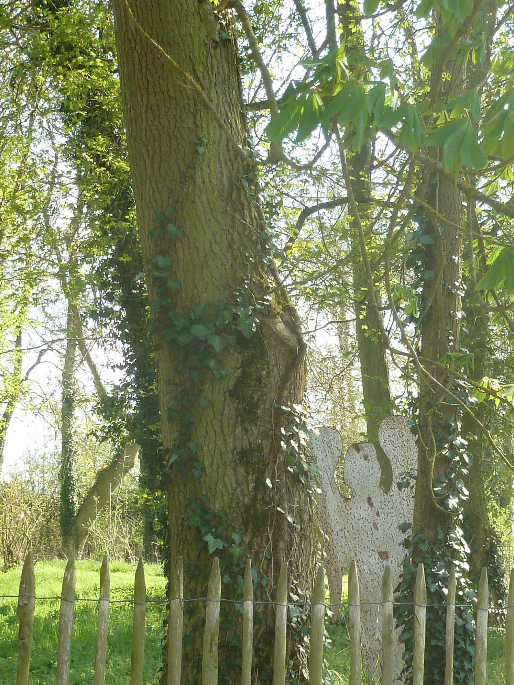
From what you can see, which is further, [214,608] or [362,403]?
[362,403]

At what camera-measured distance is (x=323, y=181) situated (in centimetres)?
671

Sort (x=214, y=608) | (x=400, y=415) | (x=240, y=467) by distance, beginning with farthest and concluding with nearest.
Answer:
(x=400, y=415), (x=240, y=467), (x=214, y=608)

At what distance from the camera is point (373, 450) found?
1213cm

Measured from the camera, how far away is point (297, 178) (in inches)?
451

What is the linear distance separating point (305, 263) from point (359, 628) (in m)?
7.55

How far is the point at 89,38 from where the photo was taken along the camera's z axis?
1071 cm

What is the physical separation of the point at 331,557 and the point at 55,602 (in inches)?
192

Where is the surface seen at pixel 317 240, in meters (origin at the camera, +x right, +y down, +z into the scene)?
(0.66, -1.08, 11.68)

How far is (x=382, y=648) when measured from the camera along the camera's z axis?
4.77 meters

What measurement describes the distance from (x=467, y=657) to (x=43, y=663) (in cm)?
416

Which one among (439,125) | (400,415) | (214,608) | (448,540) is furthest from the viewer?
(400,415)

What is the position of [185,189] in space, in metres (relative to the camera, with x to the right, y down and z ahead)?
(-0.38, -0.82, 5.99)

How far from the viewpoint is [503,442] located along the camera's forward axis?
42.9ft

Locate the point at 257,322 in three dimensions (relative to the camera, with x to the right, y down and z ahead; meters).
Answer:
(0.01, -0.10, 5.81)

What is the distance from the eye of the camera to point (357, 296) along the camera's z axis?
29.7 feet

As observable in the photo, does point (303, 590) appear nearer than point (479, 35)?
No

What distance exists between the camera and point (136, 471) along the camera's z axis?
27.1 m

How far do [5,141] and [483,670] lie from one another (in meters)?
8.07

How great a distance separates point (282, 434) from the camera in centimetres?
578

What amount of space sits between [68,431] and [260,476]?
1786cm

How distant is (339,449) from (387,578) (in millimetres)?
7524

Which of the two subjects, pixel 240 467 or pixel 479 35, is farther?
pixel 240 467
